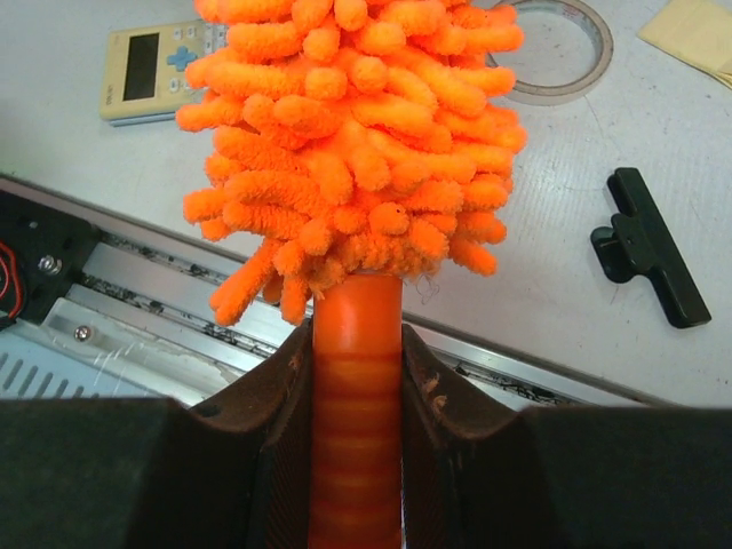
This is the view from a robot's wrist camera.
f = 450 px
Which is nearer in depth, the spot at (343,454) or the spot at (715,262)?
=> the spot at (343,454)
How far does the spot at (60,395) lie from the point of view of this shot?
=> 260 millimetres
Guess how far the spot at (574,116) is from the lens.
=> 299 millimetres
Depth-wise, the spot at (527,47) or the spot at (612,261): which comes first?
=> the spot at (612,261)
Range to the spot at (637,160)?
=> 286 millimetres
Give me the direct distance from the spot at (527,47) to the spot at (574,116).
=> 65 millimetres
